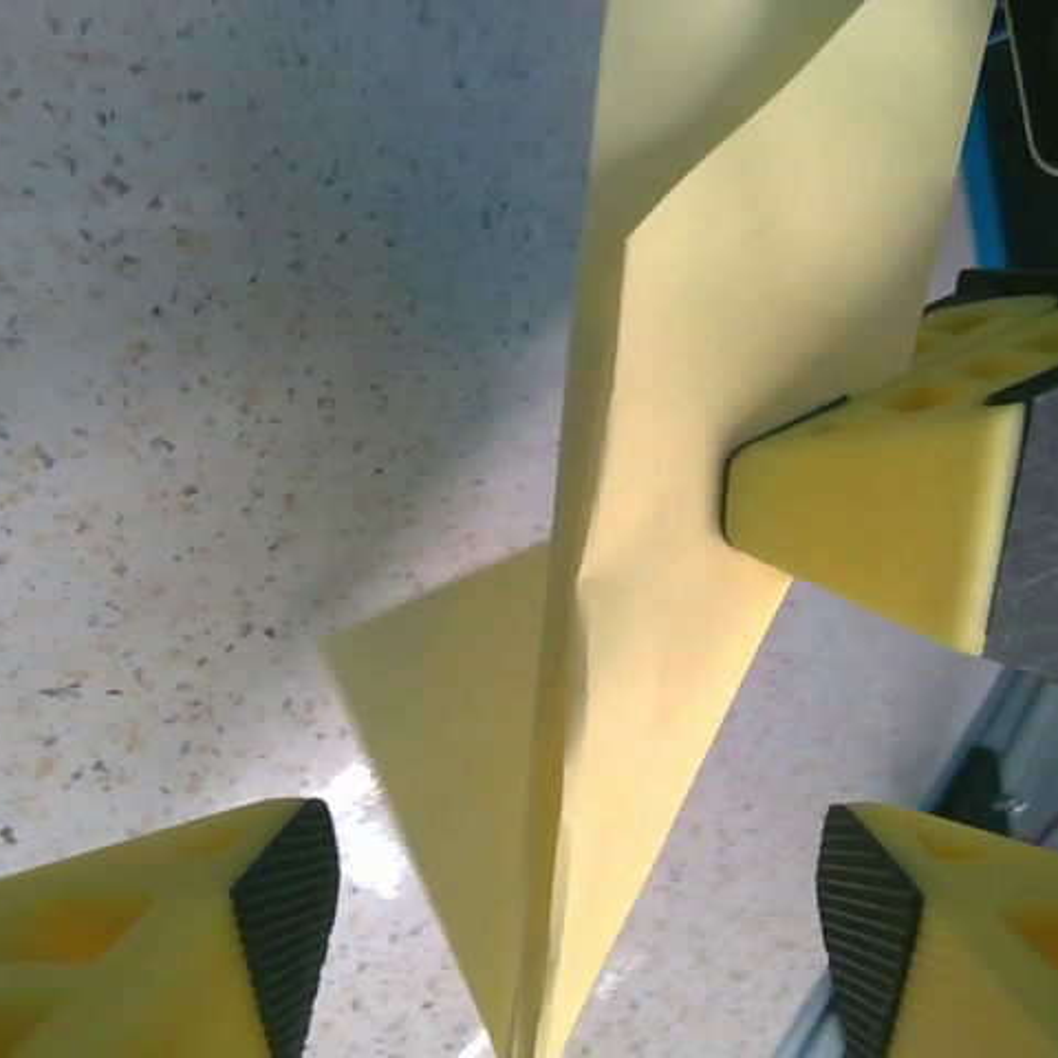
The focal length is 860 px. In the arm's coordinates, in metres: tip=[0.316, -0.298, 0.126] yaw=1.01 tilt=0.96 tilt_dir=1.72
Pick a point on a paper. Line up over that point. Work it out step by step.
Paper: pixel (776, 137)
Spot straight below the gripper: (159, 730)
Gap right in the image ≈ 0.031 m
Gap up in the image ≈ 0.090 m
Image right, in the arm's axes = (cos(yaw), sin(yaw)) = (cos(1.01), sin(1.01)) = (0.532, 0.847)
Image up, in the arm's axes = (-sin(yaw), cos(yaw)) = (-0.847, 0.532)
Move = gap right × image right + gap up × image up = 0.031 × (0.532, 0.847) + 0.090 × (-0.847, 0.532) = (-0.060, 0.074) m
New position = tip + move = (0.316, -0.298) + (-0.060, 0.074) = (0.256, -0.224) m
Distance to move = √((-0.060)² + 0.074²) = 0.095 m
Already lined up (within 0.02 m)? 0.095 ≥ 0.02, so no
